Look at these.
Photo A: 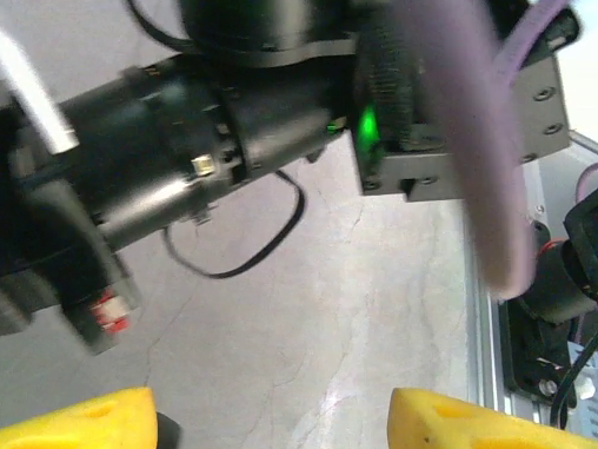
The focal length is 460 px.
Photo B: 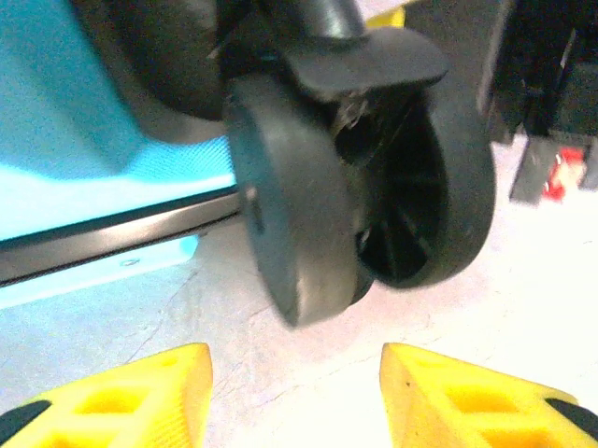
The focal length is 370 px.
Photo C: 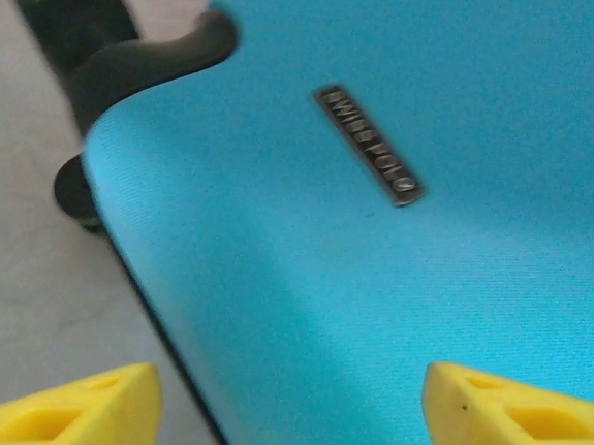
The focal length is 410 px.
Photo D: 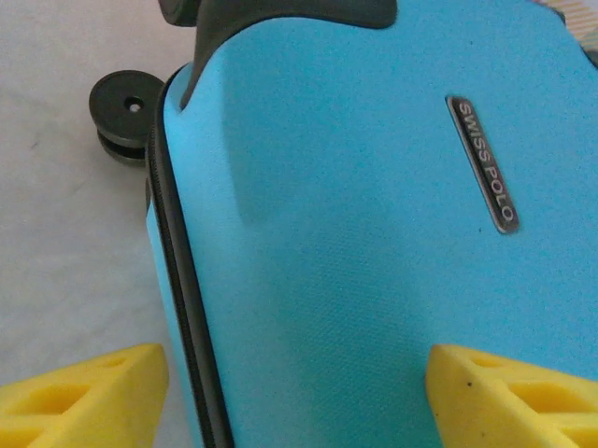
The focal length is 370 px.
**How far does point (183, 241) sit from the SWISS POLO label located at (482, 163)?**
Somewhere around 10.9 cm.

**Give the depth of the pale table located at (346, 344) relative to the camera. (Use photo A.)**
34.6 cm or so.

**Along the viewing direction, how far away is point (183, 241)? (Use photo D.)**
It's about 12.3 cm away.

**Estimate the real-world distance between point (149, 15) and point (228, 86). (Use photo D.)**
Roughly 28.0 cm in a straight line.

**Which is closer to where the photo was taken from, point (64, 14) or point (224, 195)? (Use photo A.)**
Looks like point (224, 195).

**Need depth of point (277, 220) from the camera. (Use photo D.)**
Looks like 10.7 cm.

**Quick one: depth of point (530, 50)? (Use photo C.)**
Roughly 19.9 cm from the viewpoint.

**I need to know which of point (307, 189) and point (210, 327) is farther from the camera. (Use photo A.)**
Point (307, 189) sits farther back.

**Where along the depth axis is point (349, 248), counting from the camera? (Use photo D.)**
Close to 10.7 cm.

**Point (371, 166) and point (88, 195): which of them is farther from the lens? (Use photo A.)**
Point (371, 166) is further away.

